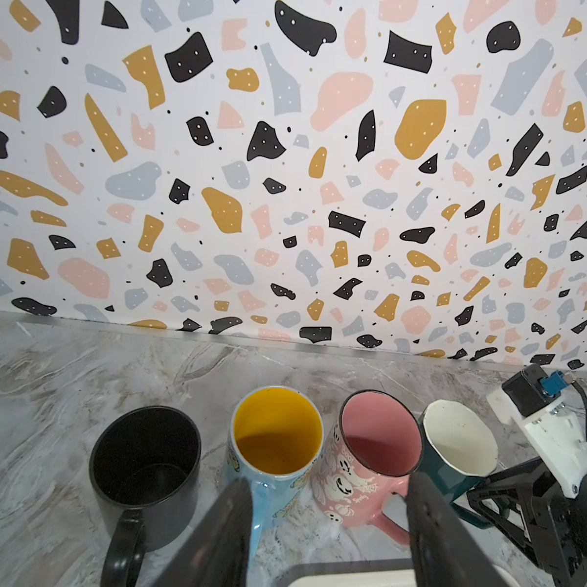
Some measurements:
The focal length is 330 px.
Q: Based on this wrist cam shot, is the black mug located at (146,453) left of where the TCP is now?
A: Yes
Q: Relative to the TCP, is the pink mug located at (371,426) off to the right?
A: Yes
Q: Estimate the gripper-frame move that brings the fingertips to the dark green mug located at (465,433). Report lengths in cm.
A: Right 15.9 cm, down 20.3 cm and forward 21.6 cm
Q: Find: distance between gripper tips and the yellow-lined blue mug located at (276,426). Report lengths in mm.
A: 269 mm
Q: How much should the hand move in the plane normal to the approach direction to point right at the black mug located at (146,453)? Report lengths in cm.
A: Left 17.9 cm and down 17.8 cm
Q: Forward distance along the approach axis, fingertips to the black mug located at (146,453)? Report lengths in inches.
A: 6.8 in
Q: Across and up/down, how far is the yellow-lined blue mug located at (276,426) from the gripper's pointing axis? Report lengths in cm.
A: Left 5.4 cm and down 17.3 cm
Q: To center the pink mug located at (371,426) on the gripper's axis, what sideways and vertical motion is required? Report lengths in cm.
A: Right 4.9 cm and down 18.9 cm
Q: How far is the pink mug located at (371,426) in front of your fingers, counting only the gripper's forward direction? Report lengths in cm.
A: 21.4 cm
